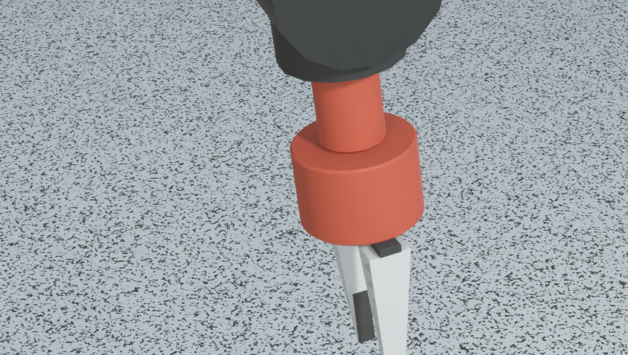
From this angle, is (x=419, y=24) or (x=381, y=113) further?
(x=381, y=113)

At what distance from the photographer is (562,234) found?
2.821 metres

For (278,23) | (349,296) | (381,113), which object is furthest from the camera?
(349,296)

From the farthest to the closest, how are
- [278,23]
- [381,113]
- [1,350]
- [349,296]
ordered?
[1,350] → [349,296] → [381,113] → [278,23]

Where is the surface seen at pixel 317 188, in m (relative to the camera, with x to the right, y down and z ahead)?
(0.002, 0.007, 0.992)

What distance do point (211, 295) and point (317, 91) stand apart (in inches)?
66.99

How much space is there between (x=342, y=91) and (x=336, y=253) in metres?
0.163

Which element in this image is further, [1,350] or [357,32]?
[1,350]

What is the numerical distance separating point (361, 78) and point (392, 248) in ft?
0.400

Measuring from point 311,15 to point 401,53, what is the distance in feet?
0.285

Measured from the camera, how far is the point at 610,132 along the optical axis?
10.418 feet

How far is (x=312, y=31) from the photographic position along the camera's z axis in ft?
2.958

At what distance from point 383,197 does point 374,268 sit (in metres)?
0.049

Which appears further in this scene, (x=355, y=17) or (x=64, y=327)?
(x=64, y=327)

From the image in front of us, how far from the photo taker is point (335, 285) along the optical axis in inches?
105.40

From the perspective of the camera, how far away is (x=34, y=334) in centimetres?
255.4

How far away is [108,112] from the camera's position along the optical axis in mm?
3270

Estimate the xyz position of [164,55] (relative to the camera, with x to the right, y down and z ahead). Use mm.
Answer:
(-339, -278, 3521)

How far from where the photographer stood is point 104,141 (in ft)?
10.342

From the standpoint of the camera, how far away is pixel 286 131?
3.187 metres

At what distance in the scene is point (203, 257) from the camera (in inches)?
108.66

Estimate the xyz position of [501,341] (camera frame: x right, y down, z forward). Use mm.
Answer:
(306, 267, 2529)

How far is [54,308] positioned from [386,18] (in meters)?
1.802
